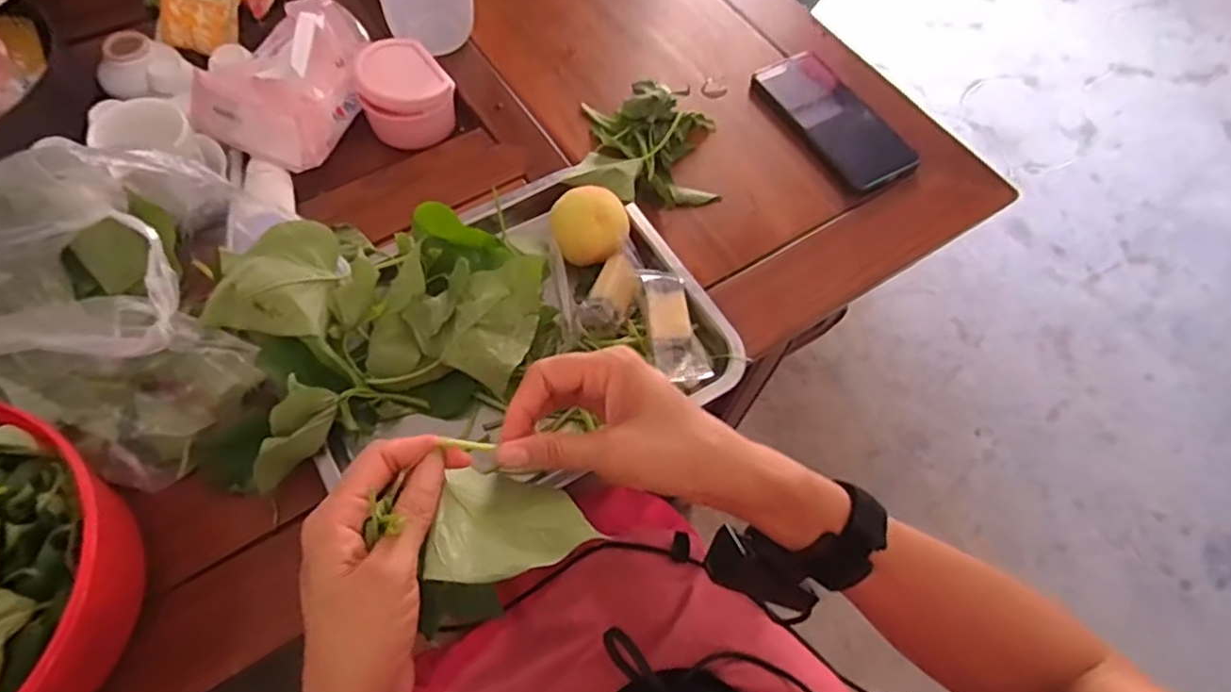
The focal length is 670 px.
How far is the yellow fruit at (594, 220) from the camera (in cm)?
53.5
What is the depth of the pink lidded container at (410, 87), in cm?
63.2
